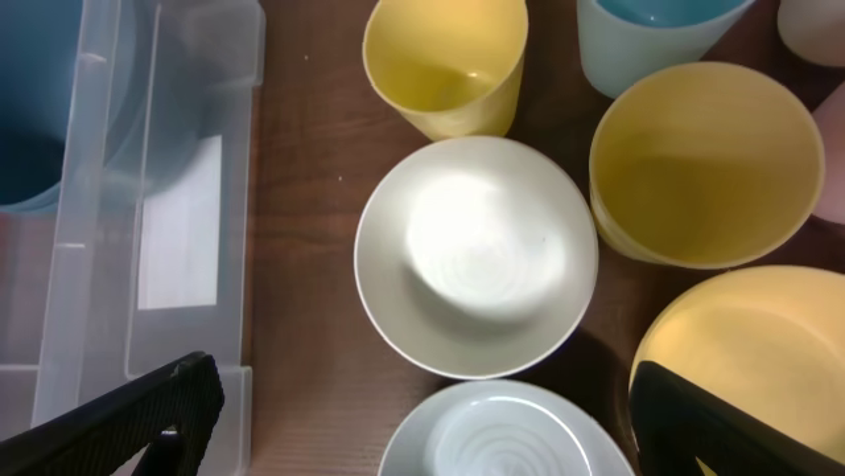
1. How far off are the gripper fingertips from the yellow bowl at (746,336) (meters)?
That's about 0.198 m.
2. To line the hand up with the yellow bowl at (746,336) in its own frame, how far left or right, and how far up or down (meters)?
It's 0.161 m to the right and 0.060 m down in the gripper's frame.
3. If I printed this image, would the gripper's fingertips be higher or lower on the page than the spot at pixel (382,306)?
The gripper's fingertips are lower in the image.
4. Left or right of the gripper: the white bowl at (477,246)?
Hmm, right.
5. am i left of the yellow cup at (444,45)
yes
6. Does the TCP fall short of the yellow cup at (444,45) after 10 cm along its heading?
yes
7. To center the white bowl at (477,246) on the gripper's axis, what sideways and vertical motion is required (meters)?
To line the gripper up with the white bowl at (477,246) in its own frame, it should move 0.033 m to the right and 0.039 m down.
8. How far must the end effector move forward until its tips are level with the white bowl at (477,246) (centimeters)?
Something like 15.5 cm.
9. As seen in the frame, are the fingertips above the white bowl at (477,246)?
No.
